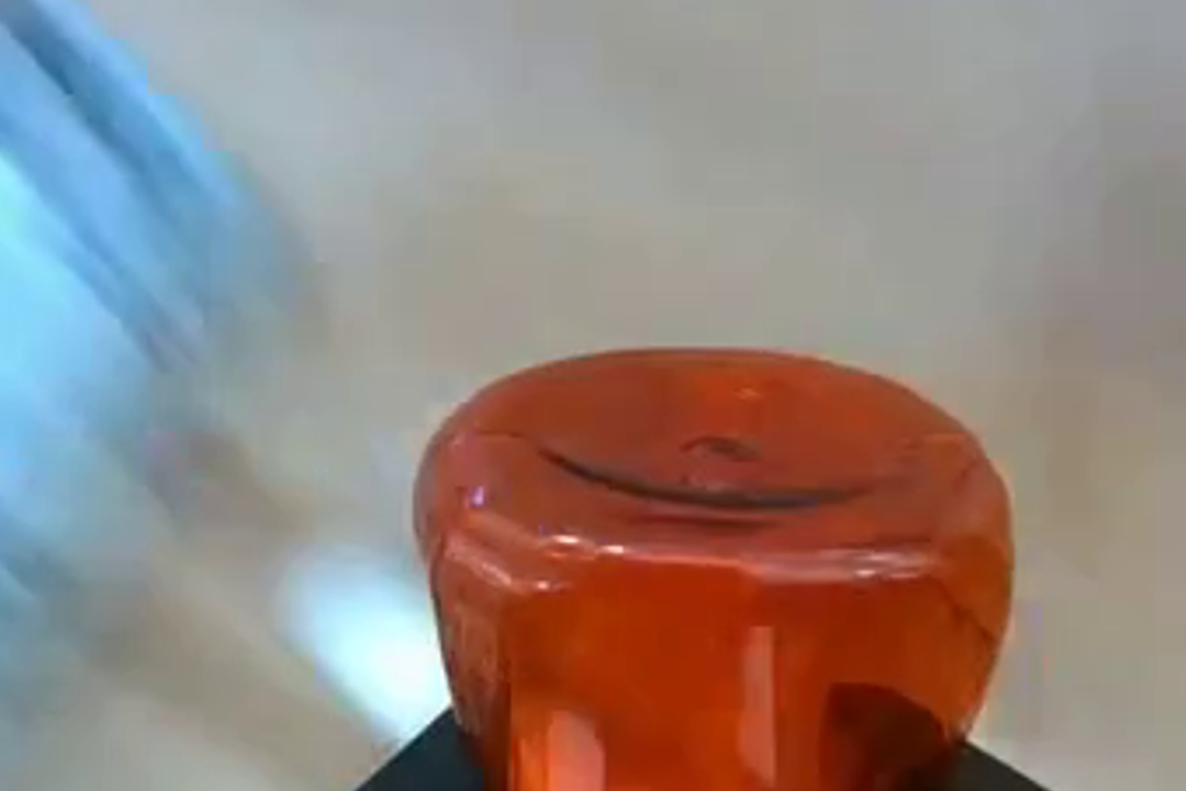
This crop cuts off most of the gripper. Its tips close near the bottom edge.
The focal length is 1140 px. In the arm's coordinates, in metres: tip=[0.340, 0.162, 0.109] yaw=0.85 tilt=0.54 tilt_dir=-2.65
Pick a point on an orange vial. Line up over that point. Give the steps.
Orange vial: at (708, 715)
Spot straight below the gripper: (960, 564)
Offset right in the image ≈ 0.014 m (as if seen from straight overhead; perspective puts the point's pixel left of the landing spot)
Offset up in the image ≈ 0.015 m (as if seen from straight overhead; perspective puts the point's pixel below the landing spot)
Image right, in the arm's axes = (cos(yaw), sin(yaw)) = (cos(0.85), sin(0.85)) = (0.660, 0.751)
Image up, in the arm's axes = (-sin(yaw), cos(yaw)) = (-0.751, 0.660)
Move = offset right × image right + offset up × image up = 0.014 × (0.660, 0.751) + 0.015 × (-0.751, 0.660) = (-0.002, 0.020) m
New position = tip + move = (0.340, 0.162) + (-0.002, 0.020) = (0.338, 0.182) m
Length of the move = √((-0.002)² + 0.020²) = 0.02010 m
Lined up already (within 0.02 m)? 0.02010 ≥ 0.02, so no
